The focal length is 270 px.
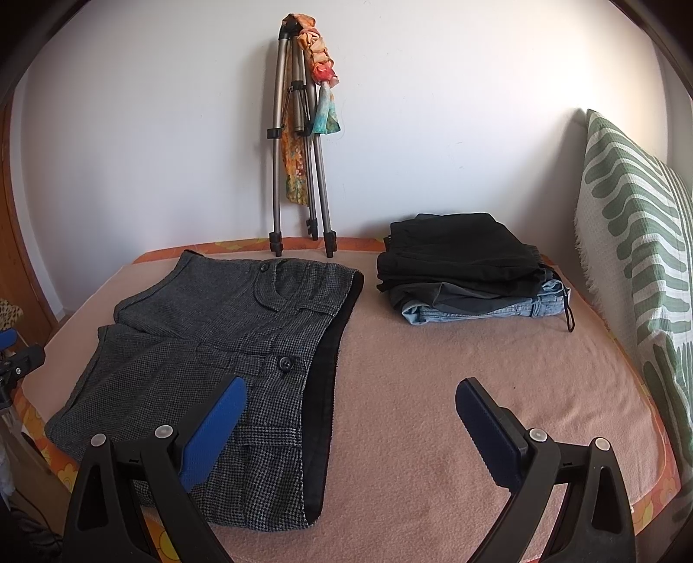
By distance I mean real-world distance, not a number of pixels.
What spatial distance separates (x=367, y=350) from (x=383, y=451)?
12.9cm

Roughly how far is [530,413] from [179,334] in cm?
42.8

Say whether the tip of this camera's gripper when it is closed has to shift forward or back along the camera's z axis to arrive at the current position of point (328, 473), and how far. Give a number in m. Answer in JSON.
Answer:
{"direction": "forward", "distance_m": 0.070}

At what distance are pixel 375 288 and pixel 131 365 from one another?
1.219 feet

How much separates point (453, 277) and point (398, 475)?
25.1cm

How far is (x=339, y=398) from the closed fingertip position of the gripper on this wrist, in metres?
0.148

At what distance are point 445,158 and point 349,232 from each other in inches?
10.69

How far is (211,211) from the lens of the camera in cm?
57.6

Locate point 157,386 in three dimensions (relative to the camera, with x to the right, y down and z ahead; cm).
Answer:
(-20.6, 8.9, 22.9)

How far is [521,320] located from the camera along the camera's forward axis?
35.7 centimetres

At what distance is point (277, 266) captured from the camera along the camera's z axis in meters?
0.429

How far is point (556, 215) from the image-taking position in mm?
496

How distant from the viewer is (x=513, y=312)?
1.174ft

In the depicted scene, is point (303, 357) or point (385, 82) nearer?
point (303, 357)

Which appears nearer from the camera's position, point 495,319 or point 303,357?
point 303,357

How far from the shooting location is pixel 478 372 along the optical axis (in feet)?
0.937

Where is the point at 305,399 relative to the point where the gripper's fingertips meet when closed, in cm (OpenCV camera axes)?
(-4.1, 5.4, 11.3)

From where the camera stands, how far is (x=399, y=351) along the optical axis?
31.8cm

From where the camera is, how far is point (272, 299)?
36.7 cm

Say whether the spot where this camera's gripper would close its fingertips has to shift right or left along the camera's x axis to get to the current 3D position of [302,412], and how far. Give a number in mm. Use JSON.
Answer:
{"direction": "left", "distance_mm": 42}

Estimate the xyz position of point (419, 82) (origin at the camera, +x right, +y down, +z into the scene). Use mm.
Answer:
(139, -431, 377)

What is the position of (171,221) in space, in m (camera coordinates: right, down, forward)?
(-0.477, -0.221, 0.590)

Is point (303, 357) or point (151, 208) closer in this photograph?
point (303, 357)

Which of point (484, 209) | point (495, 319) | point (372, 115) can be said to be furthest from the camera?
point (484, 209)

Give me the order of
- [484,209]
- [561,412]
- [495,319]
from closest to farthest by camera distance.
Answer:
1. [561,412]
2. [495,319]
3. [484,209]

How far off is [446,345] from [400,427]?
13.2cm

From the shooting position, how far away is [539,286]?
11.76 inches
